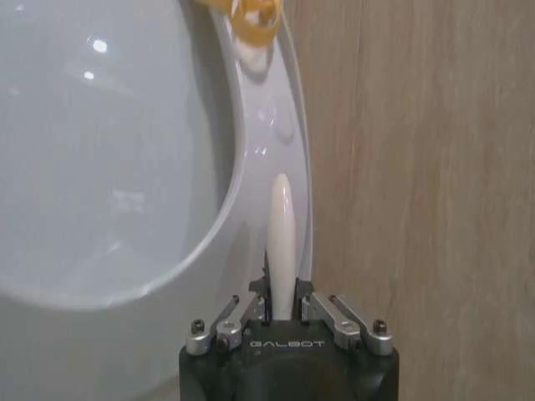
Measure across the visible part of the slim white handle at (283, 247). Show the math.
Real size ~ 1.9 cm
Edges: (266, 247), (296, 247)
Apparent size = 296 - 266 = 30 px
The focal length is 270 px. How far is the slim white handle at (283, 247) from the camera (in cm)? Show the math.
Depth = focal length * real size / apparent size = 270 * 1.9 / 30 = 17.1 cm
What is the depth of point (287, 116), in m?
0.29
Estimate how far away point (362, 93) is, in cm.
53.4
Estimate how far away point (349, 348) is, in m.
0.12
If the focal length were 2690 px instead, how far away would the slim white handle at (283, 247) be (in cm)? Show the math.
Depth = focal length * real size / apparent size = 2690 * 1.9 / 30 = 170.4 cm
